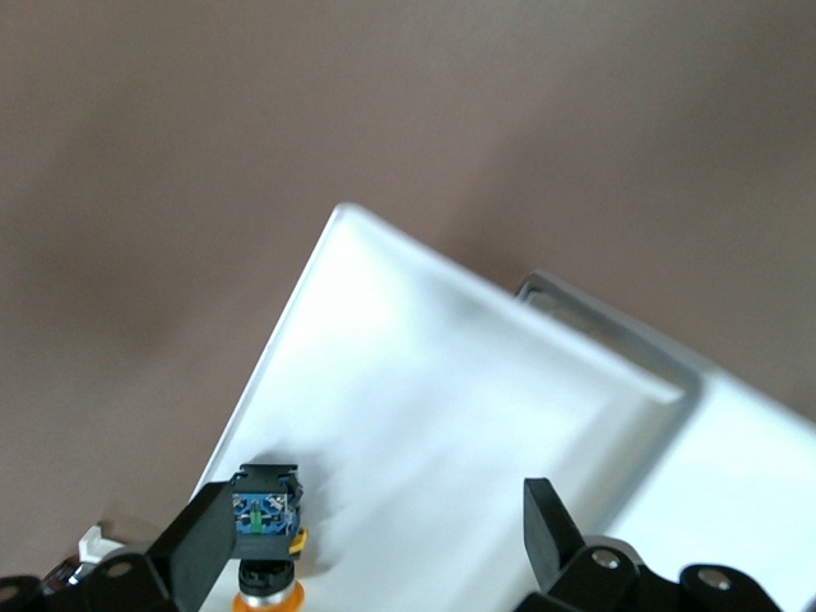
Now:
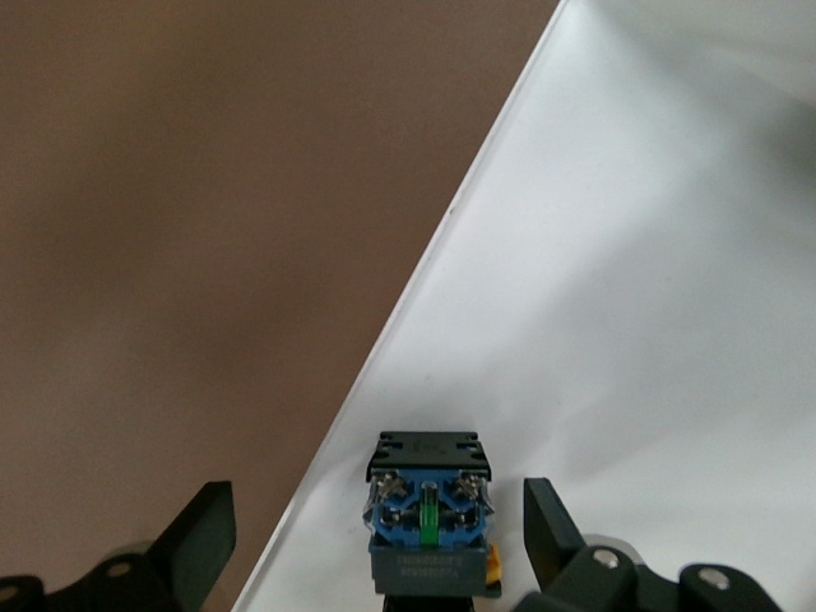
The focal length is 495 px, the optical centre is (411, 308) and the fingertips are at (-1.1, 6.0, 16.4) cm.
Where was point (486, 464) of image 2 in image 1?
[289, 489]
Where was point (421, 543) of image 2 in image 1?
[252, 532]
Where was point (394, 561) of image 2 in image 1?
[238, 542]
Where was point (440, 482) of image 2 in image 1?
[261, 500]
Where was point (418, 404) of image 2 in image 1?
[261, 448]
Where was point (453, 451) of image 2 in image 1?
[272, 481]
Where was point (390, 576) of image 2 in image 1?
[236, 550]
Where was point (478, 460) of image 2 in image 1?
[283, 488]
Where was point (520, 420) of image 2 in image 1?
[324, 458]
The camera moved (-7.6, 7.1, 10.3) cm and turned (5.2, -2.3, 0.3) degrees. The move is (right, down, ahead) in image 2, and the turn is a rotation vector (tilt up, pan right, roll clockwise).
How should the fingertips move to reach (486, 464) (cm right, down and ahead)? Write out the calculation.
Same point in image 1: (289, 489)
Lens distortion: small
With the camera's turn undone = (289, 489) rotated by (-5.2, 2.3, -0.3) degrees = (307, 540)
Parallax in x = 307 - 486 = -179 px
Pixels from centre = 307 - 411 = -104 px
Depth = (focal length * move right - pixels from centre * move ahead) / parallax = (495 * (-7.6) - (-104) * 10.3) / (-179) = (-3762 - (-1071.2)) / (-179) = -2690.8 / (-179) = 15.0 cm
Right of the camera = (x - centre x) * depth / focal length = (486 - 411) * 15.0 / 495 = 2.3 cm
Down from the camera = (y - centre y) * depth / focal length = (464 - 308) * 15.0 / 495 = 4.7 cm
Offset = (right, down, depth) - fingertips = (2.3, 4.7, 15.0) - (-1.1, 6.0, 16.4) = (3.4, -1.3, -1.4) cm
Would closing now pinch that exact spot? maybe
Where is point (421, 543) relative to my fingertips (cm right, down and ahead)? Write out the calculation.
Same point in image 1: (252, 532)
Lens distortion: small
With the camera's turn undone = (252, 532) rotated by (-5.2, 2.3, -0.3) degrees = (268, 586)
Parallax in x = 268 - 421 = -153 px
Pixels from centre = 268 - 411 = -143 px
Depth = (focal length * move right - pixels from centre * move ahead) / parallax = (495 * (-7.6) - (-143) * 10.3) / (-153) = (-3762 - (-1472.9)) / (-153) = -2289.1 / (-153) = 15.0 cm
Right of the camera = (x - centre x) * depth / focal length = (421 - 411) * 15.0 / 495 = 0.3 cm
Down from the camera = (y - centre y) * depth / focal length = (543 - 308) * 15.0 / 495 = 7.1 cm
Offset = (right, down, depth) - fingertips = (0.3, 7.1, 15.0) - (-1.1, 6.0, 16.4) = (1.4, 1.1, -1.4) cm
Would closing now pinch that exact spot? maybe
